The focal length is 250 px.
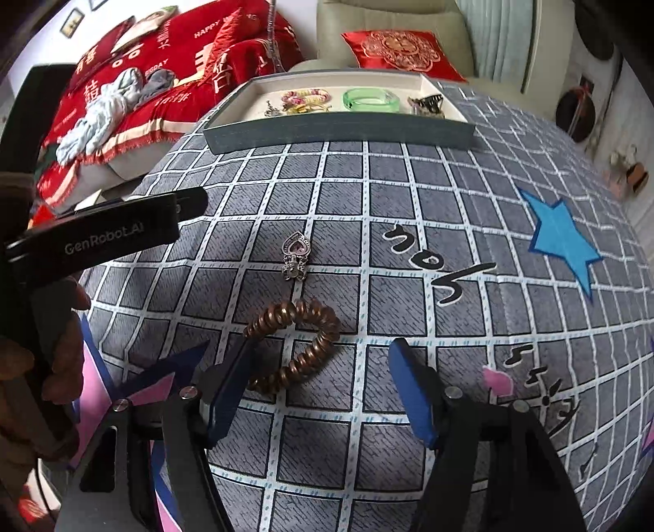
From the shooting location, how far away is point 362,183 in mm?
193

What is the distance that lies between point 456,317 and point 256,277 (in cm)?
12.6

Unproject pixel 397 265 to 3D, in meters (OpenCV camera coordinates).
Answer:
(0.049, -0.009, 0.154)

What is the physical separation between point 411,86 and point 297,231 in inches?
14.34

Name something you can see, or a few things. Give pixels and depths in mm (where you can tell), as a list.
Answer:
- brown coil hair tie (292,346)
- grey-green jewelry tray (339,131): 220 mm
- silver heart pendant (296,256): 159 mm
- green bangle (370,100)

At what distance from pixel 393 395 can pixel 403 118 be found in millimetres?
234

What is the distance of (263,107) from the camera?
0.976 ft

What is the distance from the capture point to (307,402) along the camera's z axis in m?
0.118

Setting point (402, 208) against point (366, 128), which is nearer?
point (402, 208)

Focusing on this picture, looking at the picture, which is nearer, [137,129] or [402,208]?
[402,208]

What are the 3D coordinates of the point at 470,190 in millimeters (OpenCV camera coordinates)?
(133, -78, 184)

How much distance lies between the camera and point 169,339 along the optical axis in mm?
140

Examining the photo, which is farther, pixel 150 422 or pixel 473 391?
pixel 473 391

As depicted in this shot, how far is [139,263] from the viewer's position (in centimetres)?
17.9

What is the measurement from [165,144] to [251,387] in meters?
1.216

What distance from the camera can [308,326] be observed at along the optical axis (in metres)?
0.138

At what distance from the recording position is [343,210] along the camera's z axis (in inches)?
7.09

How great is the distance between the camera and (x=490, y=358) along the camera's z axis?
11.8cm
